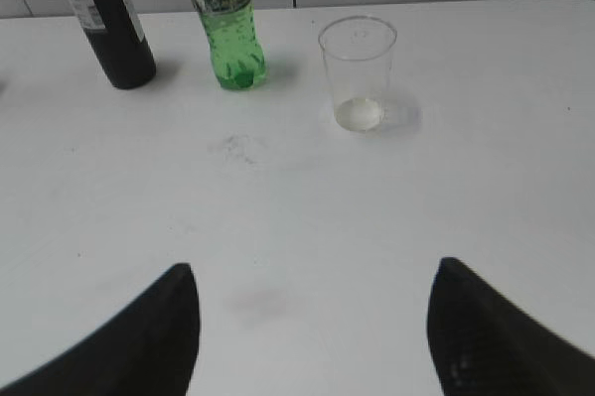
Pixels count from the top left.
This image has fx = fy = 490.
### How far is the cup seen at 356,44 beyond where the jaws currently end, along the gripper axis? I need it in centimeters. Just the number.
40.8

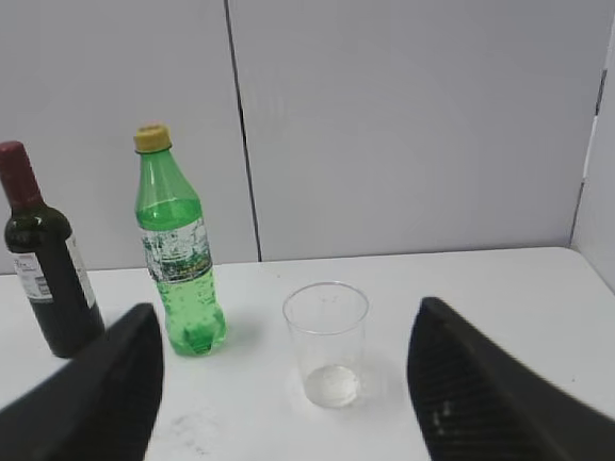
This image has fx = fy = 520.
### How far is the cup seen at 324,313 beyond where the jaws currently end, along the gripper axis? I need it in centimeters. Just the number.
30.2

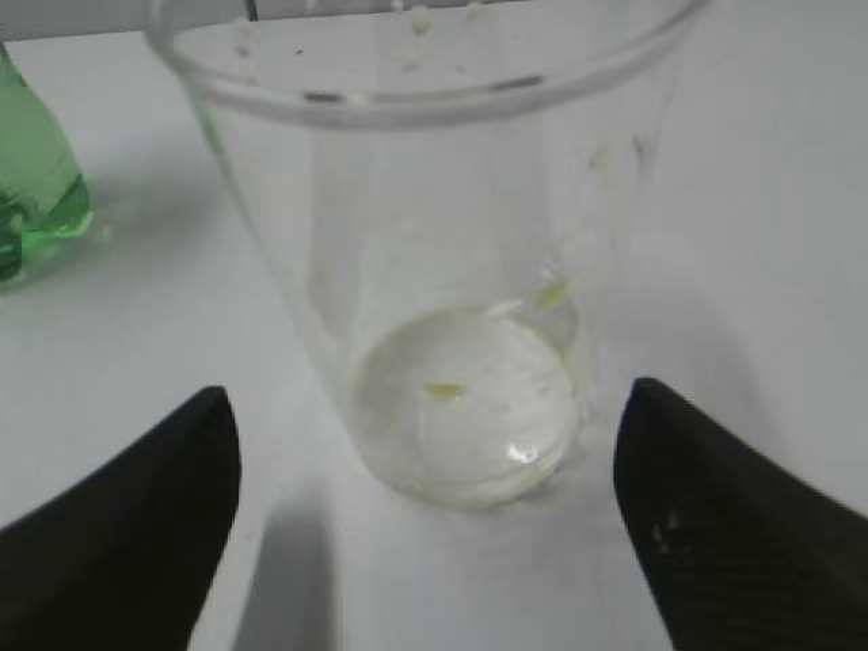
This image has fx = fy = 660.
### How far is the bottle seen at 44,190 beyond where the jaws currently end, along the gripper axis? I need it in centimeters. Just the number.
8.7

